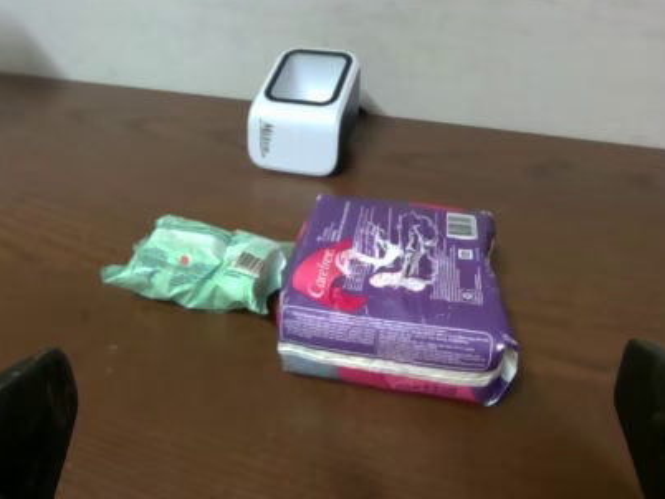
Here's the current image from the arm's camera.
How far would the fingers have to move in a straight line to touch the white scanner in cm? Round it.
40
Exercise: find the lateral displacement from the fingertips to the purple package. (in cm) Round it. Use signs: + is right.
+3
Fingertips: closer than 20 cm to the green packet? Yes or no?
no
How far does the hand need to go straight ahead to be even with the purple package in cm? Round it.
16
